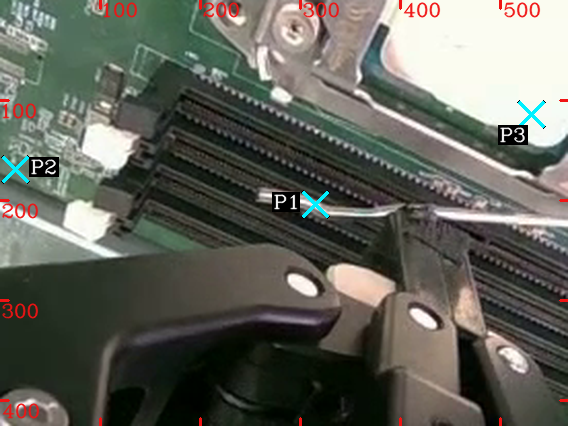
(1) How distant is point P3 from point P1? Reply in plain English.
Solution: The Euclidean distance from point P1 to point P3 measures 0.050 metres.
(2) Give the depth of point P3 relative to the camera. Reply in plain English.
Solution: The distance between the lens and point P3 is 0.151 metres.
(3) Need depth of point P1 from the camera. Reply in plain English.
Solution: The distance between the lens and point P1 is 0.178 metres.
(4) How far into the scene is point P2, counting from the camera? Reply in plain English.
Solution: Looking through the camera, point P2 is about 0.197 metres away.
